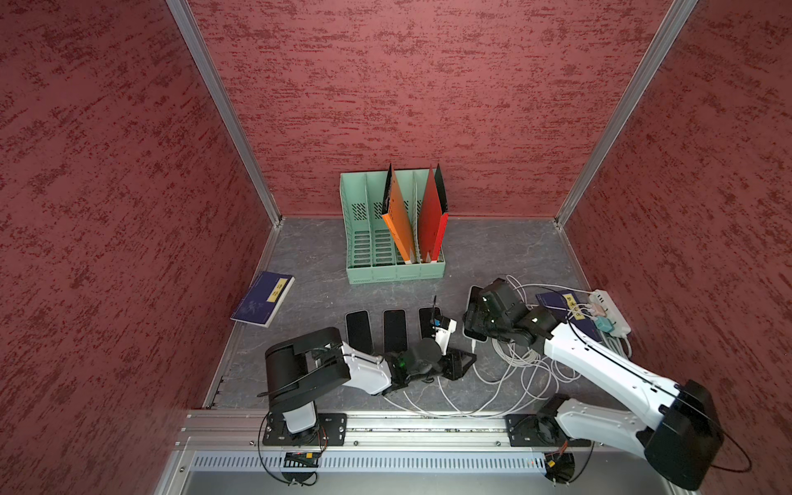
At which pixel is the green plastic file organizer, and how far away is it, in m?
(373, 255), 1.112 m
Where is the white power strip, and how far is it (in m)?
(621, 328), 0.903 m
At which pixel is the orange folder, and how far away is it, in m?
(396, 217), 0.858 m
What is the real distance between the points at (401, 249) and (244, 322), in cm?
54.7
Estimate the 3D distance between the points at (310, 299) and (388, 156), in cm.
55.5
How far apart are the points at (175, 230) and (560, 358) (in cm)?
89.3
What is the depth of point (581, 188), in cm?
113.2
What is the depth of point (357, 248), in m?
1.126
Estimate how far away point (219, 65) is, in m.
0.824
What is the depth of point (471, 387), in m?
0.825
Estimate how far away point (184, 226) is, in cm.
75.7
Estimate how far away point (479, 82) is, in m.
0.851
